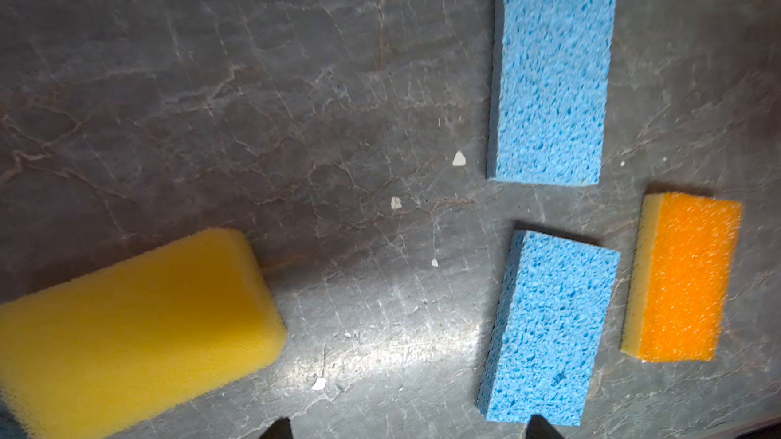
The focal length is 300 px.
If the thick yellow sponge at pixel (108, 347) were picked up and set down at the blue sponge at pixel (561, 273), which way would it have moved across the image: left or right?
right
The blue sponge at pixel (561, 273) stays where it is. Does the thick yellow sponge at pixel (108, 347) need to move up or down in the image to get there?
up
